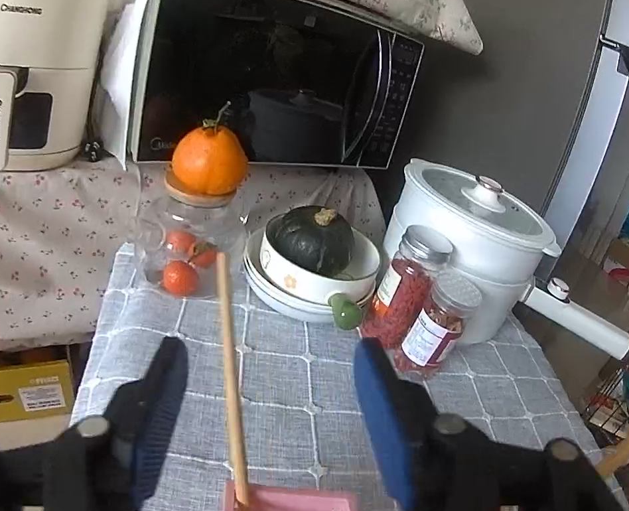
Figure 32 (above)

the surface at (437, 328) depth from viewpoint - 411 mm
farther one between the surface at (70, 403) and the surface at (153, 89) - the surface at (70, 403)
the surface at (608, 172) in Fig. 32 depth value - 620 mm
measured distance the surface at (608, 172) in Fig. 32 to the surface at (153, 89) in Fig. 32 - 778 mm
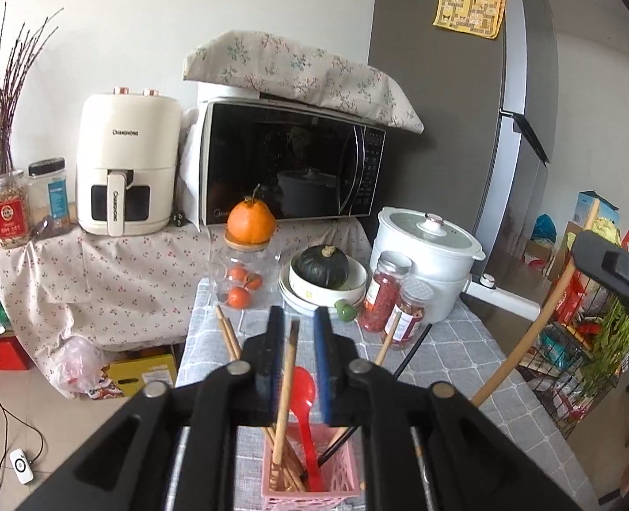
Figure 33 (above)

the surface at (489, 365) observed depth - 415 mm
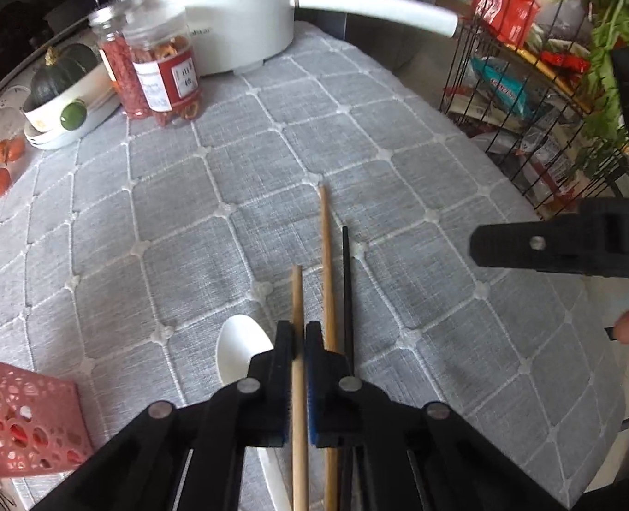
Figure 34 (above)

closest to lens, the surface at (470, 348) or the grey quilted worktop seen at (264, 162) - the surface at (470, 348)
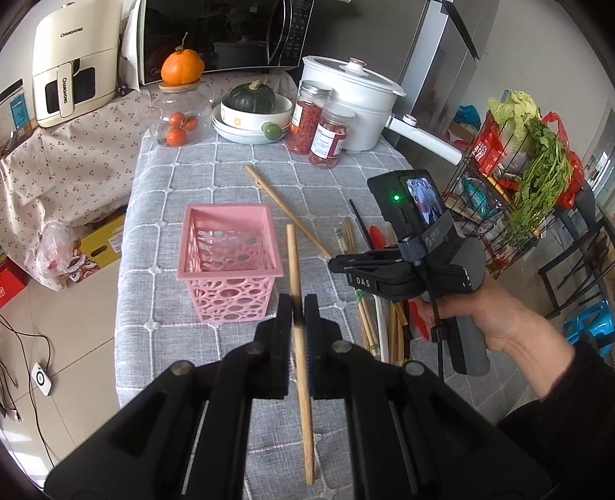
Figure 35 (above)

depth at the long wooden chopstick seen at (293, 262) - 157 mm
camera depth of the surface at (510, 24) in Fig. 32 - 626 mm
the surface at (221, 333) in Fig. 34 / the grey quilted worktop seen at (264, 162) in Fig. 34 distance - 141 mm
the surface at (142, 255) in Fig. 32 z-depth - 458 mm
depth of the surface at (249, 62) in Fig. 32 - 466 mm
